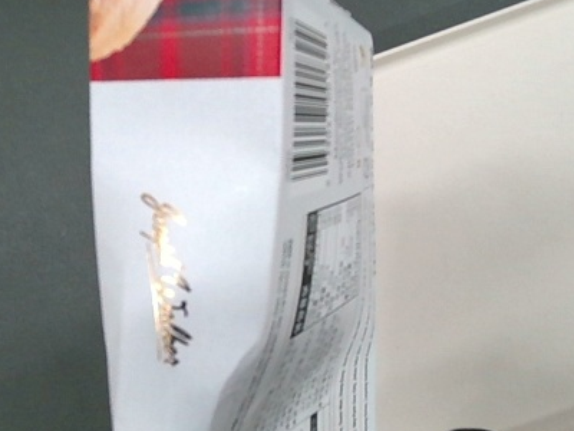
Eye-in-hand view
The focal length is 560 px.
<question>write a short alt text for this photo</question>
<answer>a white and red package with shiny gold handwriting-style lettering, seen close up next to a cream surface.</answer>
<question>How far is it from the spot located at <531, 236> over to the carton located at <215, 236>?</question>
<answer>12.7 inches</answer>
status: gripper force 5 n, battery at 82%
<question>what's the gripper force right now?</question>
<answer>the gripper force is 5 n.</answer>
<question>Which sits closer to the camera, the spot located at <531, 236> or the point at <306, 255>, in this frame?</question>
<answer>the point at <306, 255></answer>
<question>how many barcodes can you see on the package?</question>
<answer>just one</answer>
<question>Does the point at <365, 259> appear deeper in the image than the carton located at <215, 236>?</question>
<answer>yes</answer>
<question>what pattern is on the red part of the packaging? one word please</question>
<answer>plaid</answer>
